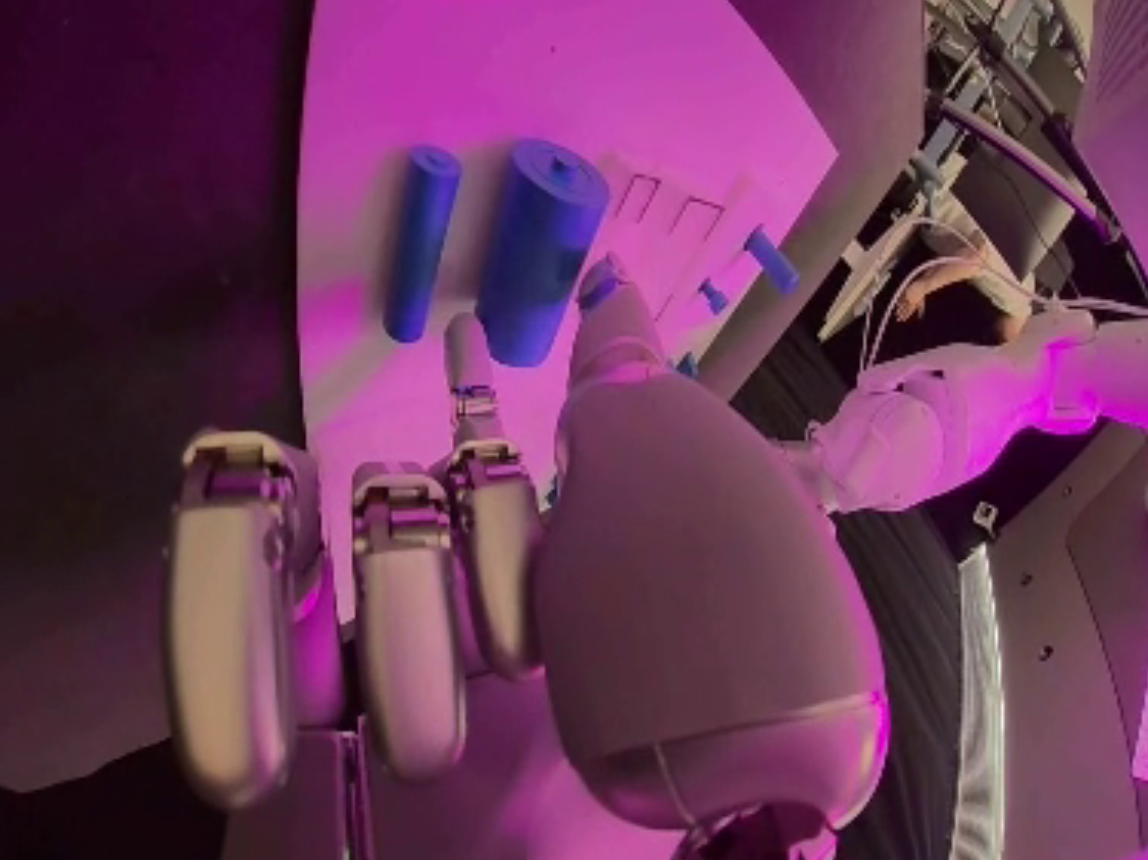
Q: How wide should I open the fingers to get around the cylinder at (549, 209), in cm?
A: ~2.7 cm
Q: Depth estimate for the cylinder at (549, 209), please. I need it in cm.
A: ~10.7 cm
